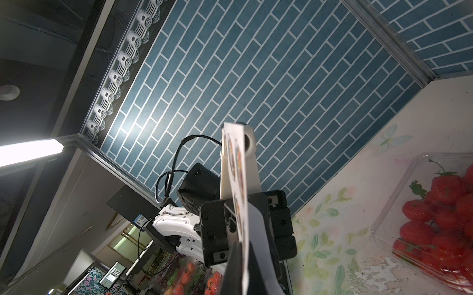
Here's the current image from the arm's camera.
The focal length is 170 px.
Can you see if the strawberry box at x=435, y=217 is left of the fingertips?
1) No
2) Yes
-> 1) No
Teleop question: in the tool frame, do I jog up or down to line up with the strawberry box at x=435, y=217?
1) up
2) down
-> 2) down
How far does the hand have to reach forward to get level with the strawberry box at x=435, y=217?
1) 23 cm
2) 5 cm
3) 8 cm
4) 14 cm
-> 4) 14 cm
